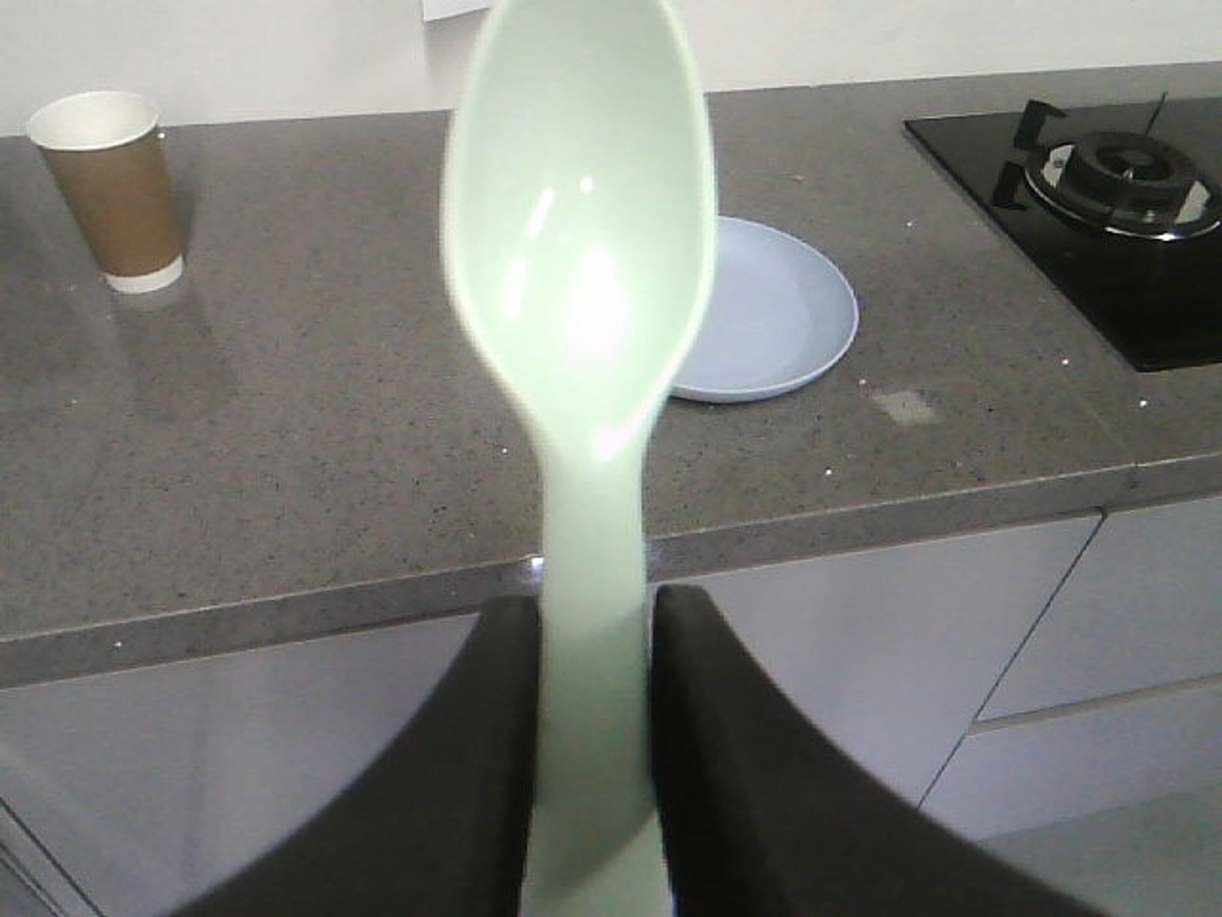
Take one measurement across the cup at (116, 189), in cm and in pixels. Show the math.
Actual size ≈ 7.4 cm
Opposite edges: (73, 213), (165, 163)
Size in the image = √((165 - 73)² + (213 - 163)²) = 105 px
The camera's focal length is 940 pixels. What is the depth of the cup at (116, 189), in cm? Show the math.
Distance from the camera = focal length × actual size / size in the image = 940 × 7.4 / 105 = 66.2 cm
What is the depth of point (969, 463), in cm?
64.7
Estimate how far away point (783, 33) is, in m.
1.019
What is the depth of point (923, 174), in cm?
92.6
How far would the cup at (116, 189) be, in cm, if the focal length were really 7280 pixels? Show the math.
Distance from the camera = focal length × actual size / size in the image = 7280 × 7.4 / 105 = 513.1 cm
